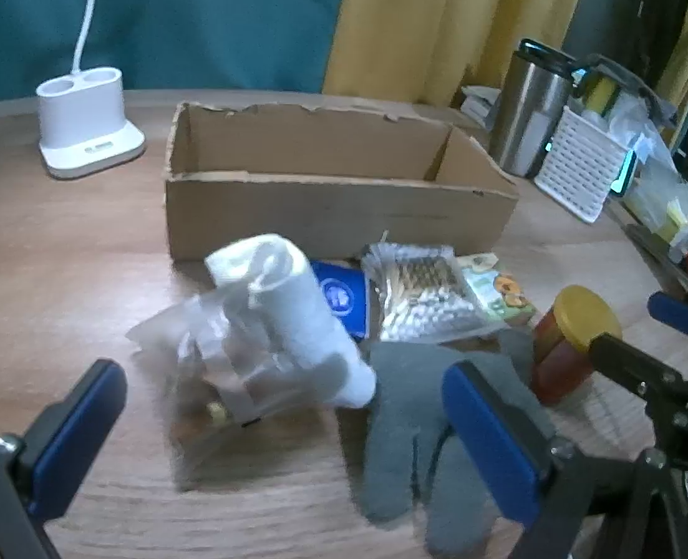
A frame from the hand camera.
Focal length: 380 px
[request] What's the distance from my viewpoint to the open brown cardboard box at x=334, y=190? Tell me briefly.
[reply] Maybe 22.0 cm.
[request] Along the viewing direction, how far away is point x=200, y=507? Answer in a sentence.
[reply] It's about 14.1 cm away.
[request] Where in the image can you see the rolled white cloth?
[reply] x=301, y=309
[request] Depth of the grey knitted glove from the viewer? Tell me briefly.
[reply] Depth: 17.0 cm.
